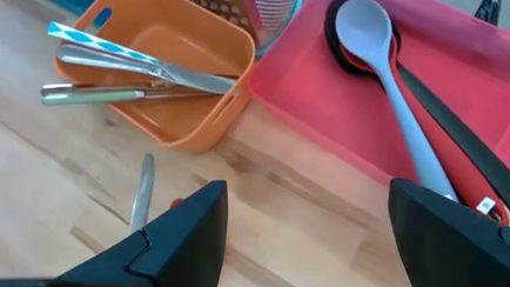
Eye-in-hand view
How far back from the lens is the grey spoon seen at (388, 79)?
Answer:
roughly 36.8 centimeters
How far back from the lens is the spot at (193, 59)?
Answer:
roughly 48.2 centimeters
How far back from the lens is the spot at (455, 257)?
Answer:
roughly 7.4 centimeters
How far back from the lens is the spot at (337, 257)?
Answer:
roughly 38.1 centimeters
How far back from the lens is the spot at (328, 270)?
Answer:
roughly 37.9 centimeters
